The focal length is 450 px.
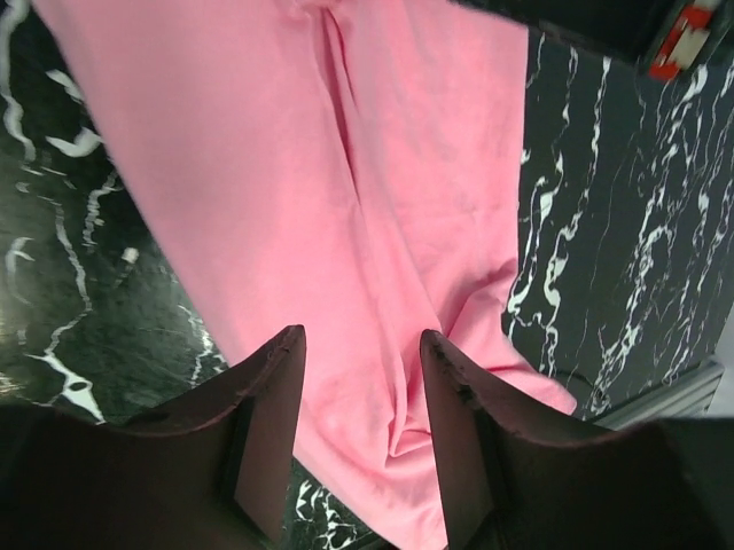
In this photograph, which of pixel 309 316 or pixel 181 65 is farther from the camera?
pixel 309 316

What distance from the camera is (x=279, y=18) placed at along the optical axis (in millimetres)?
180

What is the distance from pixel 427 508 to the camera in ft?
1.149

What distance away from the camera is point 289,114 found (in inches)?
7.75

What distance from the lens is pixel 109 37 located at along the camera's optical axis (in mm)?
153

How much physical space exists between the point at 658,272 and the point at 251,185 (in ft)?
1.418

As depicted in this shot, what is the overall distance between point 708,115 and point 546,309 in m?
0.233

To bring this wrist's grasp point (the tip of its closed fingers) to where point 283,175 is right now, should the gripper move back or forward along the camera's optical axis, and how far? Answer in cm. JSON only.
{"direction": "forward", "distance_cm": 5.4}

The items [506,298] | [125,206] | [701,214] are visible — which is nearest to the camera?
[125,206]

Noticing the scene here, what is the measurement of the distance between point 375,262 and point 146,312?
0.120 metres

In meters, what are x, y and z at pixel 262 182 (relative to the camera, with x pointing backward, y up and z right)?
(-0.198, 0.043, -0.047)

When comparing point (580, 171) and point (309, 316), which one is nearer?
point (309, 316)

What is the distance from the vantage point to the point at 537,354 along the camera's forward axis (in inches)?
15.25

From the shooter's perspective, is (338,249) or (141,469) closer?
(141,469)

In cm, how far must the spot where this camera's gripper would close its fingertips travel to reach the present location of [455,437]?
6.0

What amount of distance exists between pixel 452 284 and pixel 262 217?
13.8cm

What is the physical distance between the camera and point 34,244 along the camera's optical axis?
0.173 metres

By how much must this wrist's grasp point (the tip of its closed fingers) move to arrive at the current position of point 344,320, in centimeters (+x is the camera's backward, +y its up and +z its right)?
(-11.1, -0.5, -1.2)

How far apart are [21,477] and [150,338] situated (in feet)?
0.630

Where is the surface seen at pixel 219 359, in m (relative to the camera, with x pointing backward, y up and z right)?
(-0.232, -0.042, -0.078)

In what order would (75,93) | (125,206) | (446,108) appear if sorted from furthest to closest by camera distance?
(446,108), (125,206), (75,93)

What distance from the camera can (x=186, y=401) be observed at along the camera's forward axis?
0.081 metres

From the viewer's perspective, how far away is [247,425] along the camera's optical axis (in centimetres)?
8.0

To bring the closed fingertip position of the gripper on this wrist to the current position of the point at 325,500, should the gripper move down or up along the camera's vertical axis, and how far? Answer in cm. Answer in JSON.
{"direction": "down", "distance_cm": 13.6}

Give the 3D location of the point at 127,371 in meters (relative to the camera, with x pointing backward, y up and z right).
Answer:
(-0.209, -0.044, -0.114)

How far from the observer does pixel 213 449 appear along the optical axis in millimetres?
63

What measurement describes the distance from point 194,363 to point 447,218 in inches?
6.43
